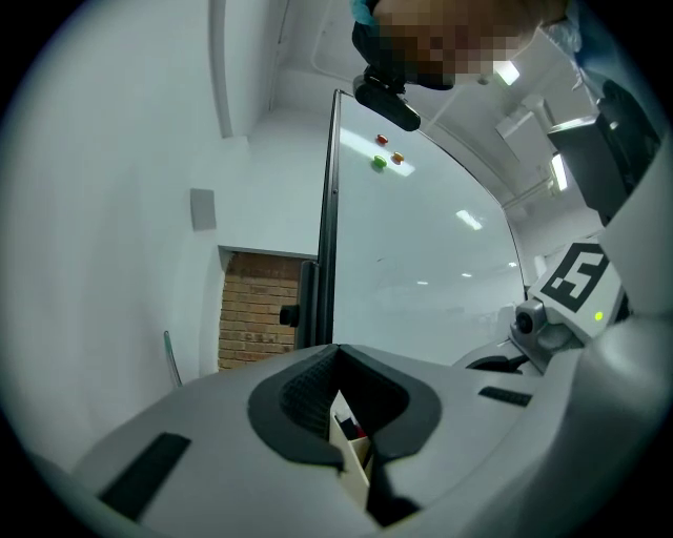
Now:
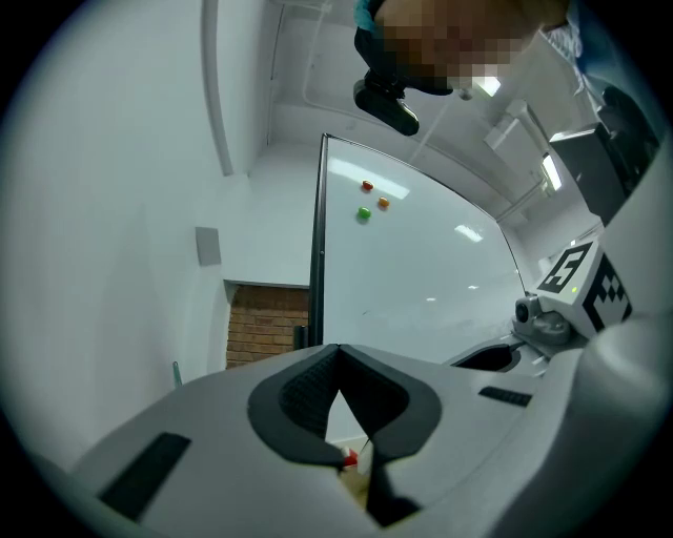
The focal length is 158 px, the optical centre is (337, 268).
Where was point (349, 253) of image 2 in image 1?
[364, 197]
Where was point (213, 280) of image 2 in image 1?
[208, 245]
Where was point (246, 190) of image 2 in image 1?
[245, 154]
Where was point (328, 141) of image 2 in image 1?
[341, 97]
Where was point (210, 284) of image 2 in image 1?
[204, 250]
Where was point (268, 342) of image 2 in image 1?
[263, 311]
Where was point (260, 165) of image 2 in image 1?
[261, 130]
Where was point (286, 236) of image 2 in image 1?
[285, 203]
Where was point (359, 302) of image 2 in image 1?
[374, 246]
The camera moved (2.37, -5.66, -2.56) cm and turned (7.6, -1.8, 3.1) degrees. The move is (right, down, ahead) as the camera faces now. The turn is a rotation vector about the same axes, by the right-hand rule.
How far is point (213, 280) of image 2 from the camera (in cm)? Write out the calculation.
In image 1: (208, 245)
Lens distortion: too large to triangulate
Depth ~ 75.7 cm
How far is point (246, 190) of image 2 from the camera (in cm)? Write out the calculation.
In image 1: (245, 154)
Lens distortion: too large to triangulate
Depth ~ 100.1 cm
